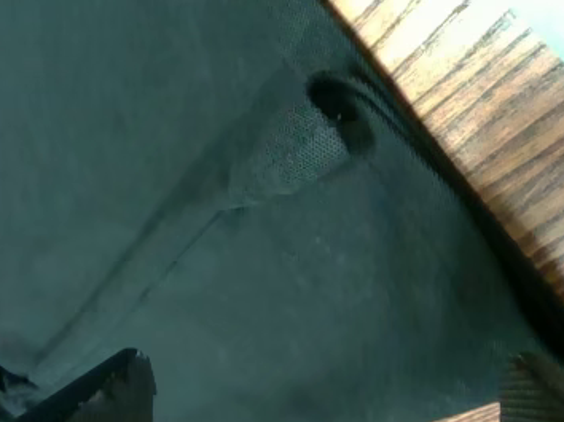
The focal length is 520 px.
the black fabric at pixel (150, 185) side-to-side offset from the gripper axis: Left 7.3 cm.
TCP approach distance the black fabric at pixel (150, 185): 12.2 cm.
